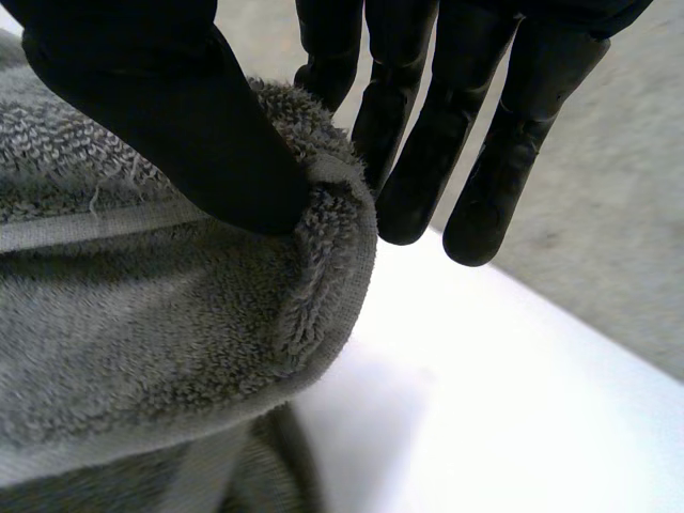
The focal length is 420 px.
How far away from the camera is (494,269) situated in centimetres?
58.7

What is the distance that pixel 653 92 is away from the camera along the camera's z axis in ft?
1.591

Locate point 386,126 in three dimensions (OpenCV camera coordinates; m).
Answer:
(0.017, -0.044, 0.148)

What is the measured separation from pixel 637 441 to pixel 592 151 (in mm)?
337

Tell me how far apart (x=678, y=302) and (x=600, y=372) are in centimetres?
14.3

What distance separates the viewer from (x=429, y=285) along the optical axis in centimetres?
47.3

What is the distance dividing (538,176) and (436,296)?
243 millimetres

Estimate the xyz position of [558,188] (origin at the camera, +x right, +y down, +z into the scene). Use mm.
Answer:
(292, -85, 555)

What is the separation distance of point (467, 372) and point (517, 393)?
0.057 metres

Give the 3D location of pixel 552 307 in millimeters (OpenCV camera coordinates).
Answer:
(285, 72, 559)

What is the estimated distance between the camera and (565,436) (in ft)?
1.244

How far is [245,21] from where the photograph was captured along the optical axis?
2.503 ft

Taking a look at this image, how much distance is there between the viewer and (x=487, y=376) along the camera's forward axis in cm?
39.0

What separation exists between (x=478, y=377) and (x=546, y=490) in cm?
9.8

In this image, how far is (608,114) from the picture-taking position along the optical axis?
0.511 metres

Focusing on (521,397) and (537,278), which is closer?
(521,397)

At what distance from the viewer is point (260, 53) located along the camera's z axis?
0.758 metres

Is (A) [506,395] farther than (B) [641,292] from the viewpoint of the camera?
No

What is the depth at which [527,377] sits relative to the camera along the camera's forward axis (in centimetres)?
41.5

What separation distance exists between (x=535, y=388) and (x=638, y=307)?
23.6cm

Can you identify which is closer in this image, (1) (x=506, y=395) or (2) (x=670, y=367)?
(1) (x=506, y=395)
